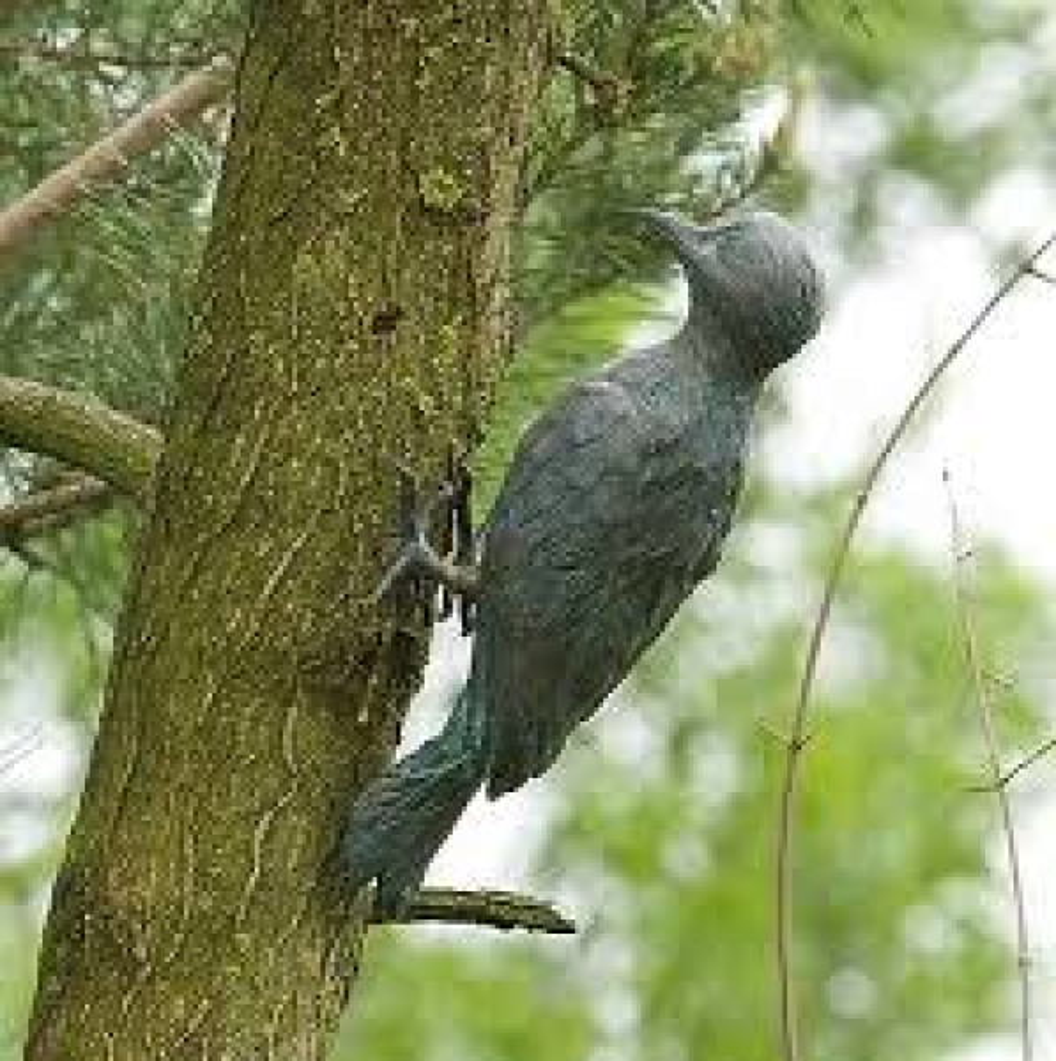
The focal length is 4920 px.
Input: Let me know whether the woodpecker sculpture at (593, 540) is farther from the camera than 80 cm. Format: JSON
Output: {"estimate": true}
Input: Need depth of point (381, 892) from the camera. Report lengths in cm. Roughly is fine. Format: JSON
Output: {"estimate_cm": 168}
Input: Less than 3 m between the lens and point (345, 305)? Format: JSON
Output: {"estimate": true}
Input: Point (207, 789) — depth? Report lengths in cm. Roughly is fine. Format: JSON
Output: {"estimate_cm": 168}
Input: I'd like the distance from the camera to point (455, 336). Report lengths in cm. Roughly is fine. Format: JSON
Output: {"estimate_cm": 170}
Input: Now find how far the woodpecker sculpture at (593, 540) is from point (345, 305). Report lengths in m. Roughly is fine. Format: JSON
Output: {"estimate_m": 0.12}
